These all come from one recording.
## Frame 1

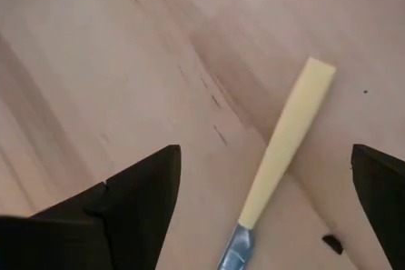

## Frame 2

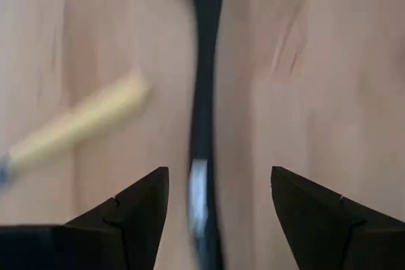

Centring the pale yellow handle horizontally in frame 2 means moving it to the right.
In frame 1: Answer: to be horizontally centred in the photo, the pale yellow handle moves left.
